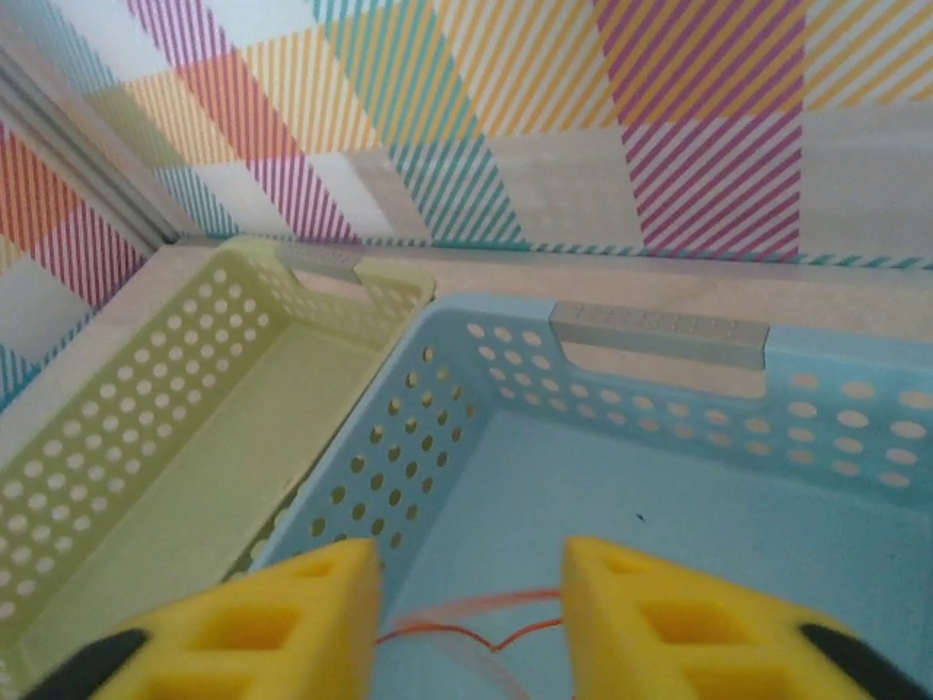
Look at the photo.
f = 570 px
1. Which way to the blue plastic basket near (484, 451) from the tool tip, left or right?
right
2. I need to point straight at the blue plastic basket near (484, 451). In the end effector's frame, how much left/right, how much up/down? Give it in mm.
right by 11 mm, down by 106 mm
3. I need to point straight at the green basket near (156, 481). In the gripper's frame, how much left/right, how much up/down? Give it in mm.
left by 211 mm, down by 181 mm
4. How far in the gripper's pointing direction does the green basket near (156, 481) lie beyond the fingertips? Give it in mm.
243 mm
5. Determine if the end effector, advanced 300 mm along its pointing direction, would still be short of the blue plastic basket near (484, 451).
no
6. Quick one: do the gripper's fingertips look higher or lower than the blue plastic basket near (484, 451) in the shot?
lower
